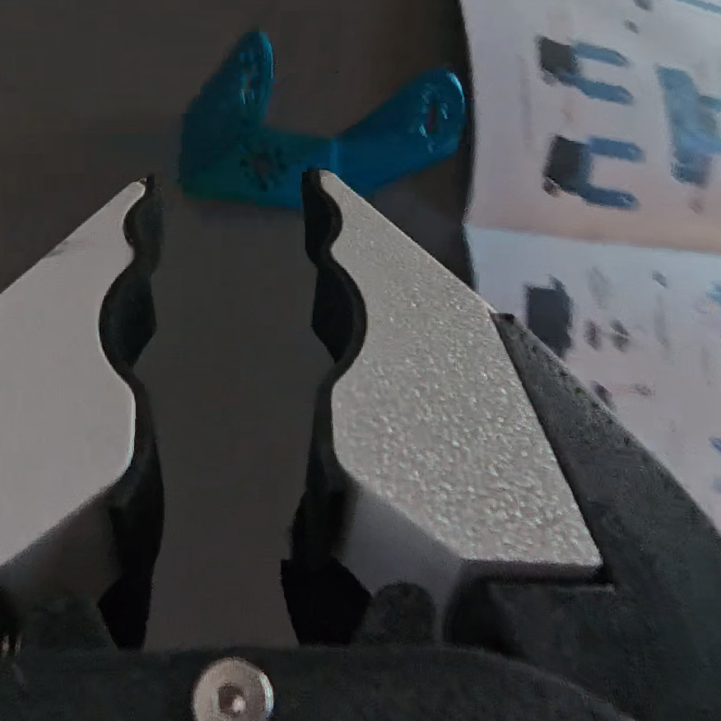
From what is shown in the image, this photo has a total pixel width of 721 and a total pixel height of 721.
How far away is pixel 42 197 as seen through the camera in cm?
16.7

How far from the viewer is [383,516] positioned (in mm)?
73

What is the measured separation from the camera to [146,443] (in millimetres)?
76

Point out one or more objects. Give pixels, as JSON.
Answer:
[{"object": "blue U-shaped bracket", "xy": [258, 134]}]

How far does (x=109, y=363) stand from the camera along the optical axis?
0.275 feet

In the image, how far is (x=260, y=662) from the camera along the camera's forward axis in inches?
2.27

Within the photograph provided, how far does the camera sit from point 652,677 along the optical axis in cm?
6.6

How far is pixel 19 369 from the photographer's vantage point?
8.1 centimetres
